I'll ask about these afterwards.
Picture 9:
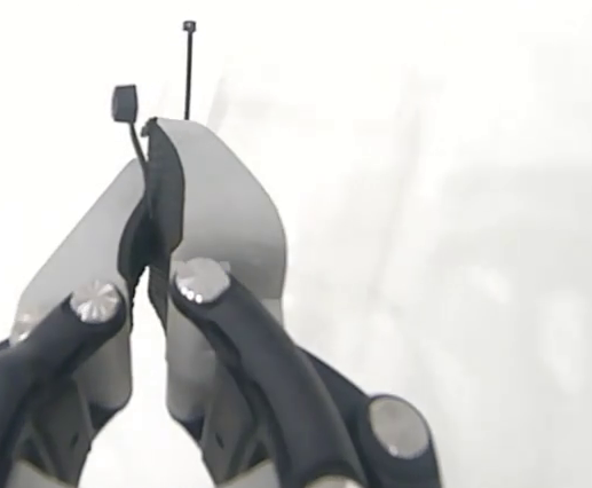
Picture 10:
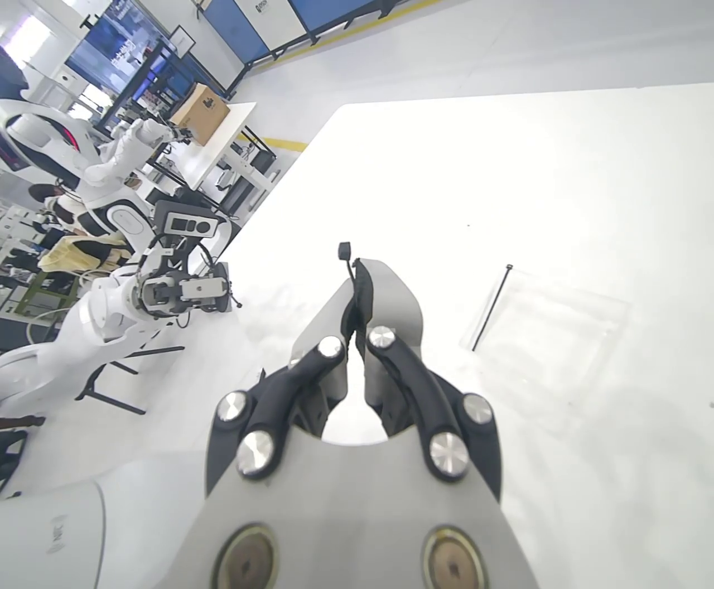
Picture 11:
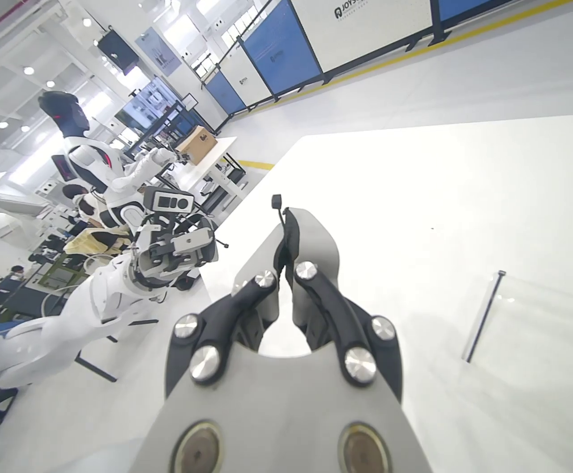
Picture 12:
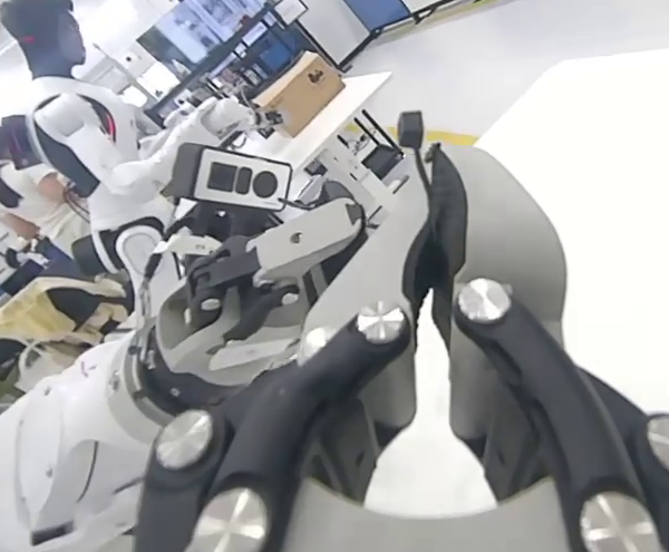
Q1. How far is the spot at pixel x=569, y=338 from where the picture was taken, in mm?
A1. 363

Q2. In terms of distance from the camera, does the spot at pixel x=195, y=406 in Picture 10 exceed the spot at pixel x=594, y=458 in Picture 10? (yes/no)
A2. Yes

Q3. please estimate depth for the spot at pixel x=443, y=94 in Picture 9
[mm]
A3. 219

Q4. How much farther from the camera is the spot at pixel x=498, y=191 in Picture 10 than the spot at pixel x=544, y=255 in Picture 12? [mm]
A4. 231

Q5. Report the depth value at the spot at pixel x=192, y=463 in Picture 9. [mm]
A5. 230

